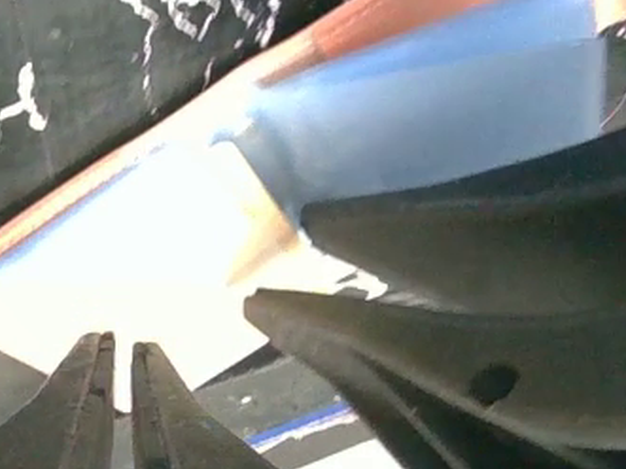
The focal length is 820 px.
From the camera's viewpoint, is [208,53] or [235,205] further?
[235,205]

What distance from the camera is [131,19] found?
14.4 cm

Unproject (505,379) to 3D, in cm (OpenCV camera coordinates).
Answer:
(3.0, 2.3, 14.0)

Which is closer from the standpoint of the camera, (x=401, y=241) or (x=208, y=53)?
(x=208, y=53)

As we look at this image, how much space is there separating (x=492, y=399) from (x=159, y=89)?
0.08 m

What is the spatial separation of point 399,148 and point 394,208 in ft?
0.05

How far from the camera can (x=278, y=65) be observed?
0.17 meters

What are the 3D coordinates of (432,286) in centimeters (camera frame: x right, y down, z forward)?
(2.7, 1.2, 20.3)

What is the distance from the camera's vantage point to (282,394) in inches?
12.93

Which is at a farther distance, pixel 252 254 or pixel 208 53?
pixel 252 254

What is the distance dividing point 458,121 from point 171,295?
0.08 metres

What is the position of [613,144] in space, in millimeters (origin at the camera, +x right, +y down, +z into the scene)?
(53, -16, 163)

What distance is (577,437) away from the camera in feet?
0.40

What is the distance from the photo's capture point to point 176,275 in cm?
19.7

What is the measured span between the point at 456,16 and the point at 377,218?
1.83 inches

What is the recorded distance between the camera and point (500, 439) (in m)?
0.16

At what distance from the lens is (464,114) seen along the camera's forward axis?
187 millimetres

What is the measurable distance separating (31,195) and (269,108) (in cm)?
5.3

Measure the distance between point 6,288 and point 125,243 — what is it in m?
0.03

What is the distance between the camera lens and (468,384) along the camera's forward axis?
144mm

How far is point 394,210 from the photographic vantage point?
0.618 ft
